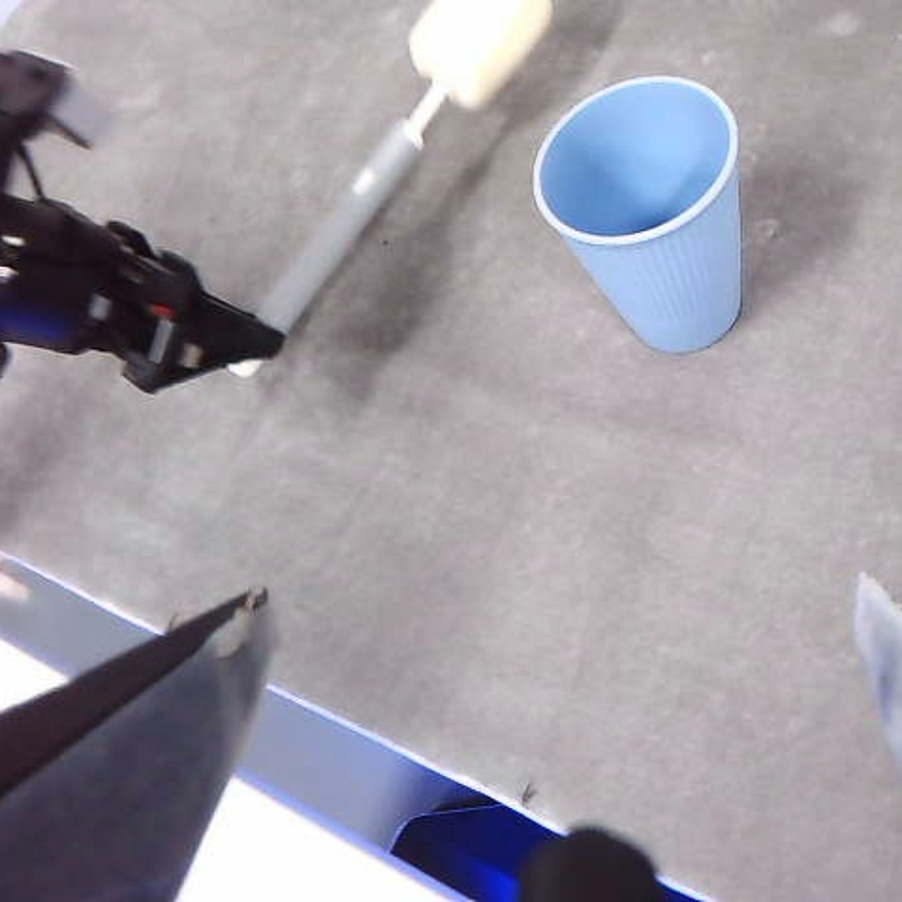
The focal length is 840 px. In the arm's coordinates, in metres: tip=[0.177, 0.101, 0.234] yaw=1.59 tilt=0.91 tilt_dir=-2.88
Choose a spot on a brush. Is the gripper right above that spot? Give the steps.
Brush: pixel (365, 188)
Going straight down, the gripper lands at: (741, 790)
Offset right in the picture ≈ -0.194 m
Offset up in the picture ≈ 0.342 m
Picture right, in the arm's axes = (cos(yaw), sin(yaw)) = (cos(1.59), sin(1.59)) = (-0.019, 1.000)
Picture up, in the arm's axes = (-sin(yaw), cos(yaw)) = (-1.000, -0.019)
Move = offset right * picture right + offset up * picture up = -0.194 * (-0.019, 1.000) + 0.342 * (-1.000, -0.019) = (-0.338, -0.200) m
Goal = tip + move = (0.177, 0.101) + (-0.338, -0.200) = (-0.161, -0.099) m
Length of the move = sqrt((-0.338)^2 + (-0.200)^2) = 0.393 m
Lined up (within 0.02 m)? 0.393 >= 0.02, so no
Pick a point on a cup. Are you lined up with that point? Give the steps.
Cup: pixel (645, 211)
Going straight down, the gripper lands at: (741, 790)
Offset right in the picture ≈ -0.018 m
Offset up in the picture ≈ 0.253 m
Picture right, in the arm's axes = (cos(yaw), sin(yaw)) = (cos(1.59), sin(1.59)) = (-0.019, 1.000)
Picture up, in the arm's axes = (-sin(yaw), cos(yaw)) = (-1.000, -0.019)
Move = offset right * picture right + offset up * picture up = -0.018 * (-0.019, 1.000) + 0.253 * (-1.000, -0.019) = (-0.253, -0.023) m
Goal = tip + move = (0.177, 0.101) + (-0.253, -0.023) = (-0.076, 0.078) m
Length of the move = sqrt((-0.253)^2 + (-0.023)^2) = 0.254 m
Lined up (within 0.02 m)? 0.254 >= 0.02, so no
